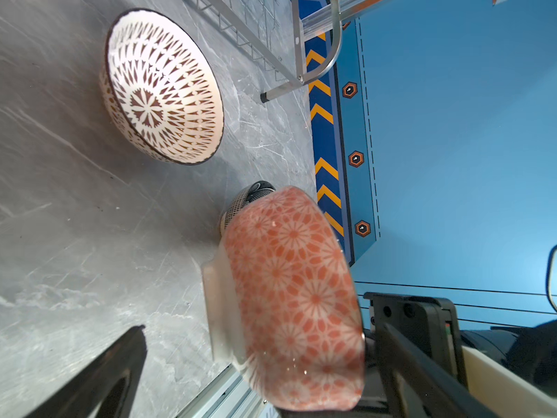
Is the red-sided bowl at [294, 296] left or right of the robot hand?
right

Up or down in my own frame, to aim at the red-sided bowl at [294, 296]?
up

